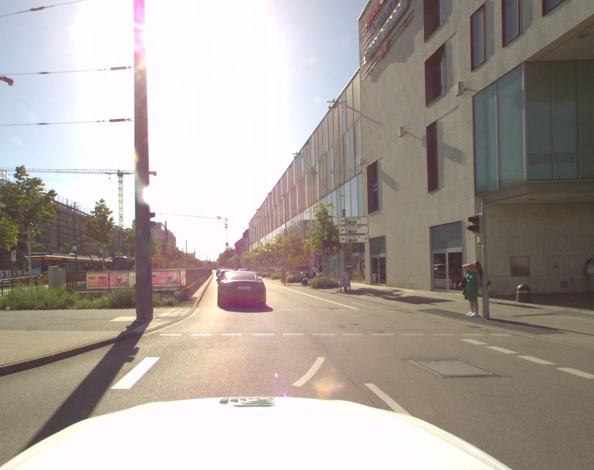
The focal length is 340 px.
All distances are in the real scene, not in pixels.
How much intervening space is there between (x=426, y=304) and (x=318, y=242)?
11.8 metres

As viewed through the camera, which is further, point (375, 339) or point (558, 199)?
point (558, 199)

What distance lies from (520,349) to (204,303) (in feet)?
36.1

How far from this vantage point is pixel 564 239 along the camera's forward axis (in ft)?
59.1

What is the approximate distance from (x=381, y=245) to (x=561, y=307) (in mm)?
13225

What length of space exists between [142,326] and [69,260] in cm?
3399

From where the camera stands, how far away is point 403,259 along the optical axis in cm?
2289

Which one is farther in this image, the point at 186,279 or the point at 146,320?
the point at 186,279

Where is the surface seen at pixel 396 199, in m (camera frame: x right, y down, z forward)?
(6.23, -2.16, 23.85)

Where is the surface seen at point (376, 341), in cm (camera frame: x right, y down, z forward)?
(158, 219, 721)

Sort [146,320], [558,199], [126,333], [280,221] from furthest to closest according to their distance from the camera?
[280,221], [558,199], [146,320], [126,333]

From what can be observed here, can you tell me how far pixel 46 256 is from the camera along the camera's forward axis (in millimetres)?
29692

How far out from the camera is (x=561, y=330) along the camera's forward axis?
921 centimetres

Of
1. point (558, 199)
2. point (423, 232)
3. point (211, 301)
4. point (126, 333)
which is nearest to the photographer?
point (126, 333)

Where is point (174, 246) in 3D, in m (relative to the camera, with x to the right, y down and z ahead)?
(-23.65, 2.15, 62.44)

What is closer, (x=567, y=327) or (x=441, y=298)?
(x=567, y=327)

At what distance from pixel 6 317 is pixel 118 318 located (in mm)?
3704

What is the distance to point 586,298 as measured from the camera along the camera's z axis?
1593 cm

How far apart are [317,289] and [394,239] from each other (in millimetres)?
6313

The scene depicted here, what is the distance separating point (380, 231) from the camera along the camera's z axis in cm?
2586

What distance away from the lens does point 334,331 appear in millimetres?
8284

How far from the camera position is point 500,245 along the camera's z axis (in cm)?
1727

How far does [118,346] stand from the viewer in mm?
5974
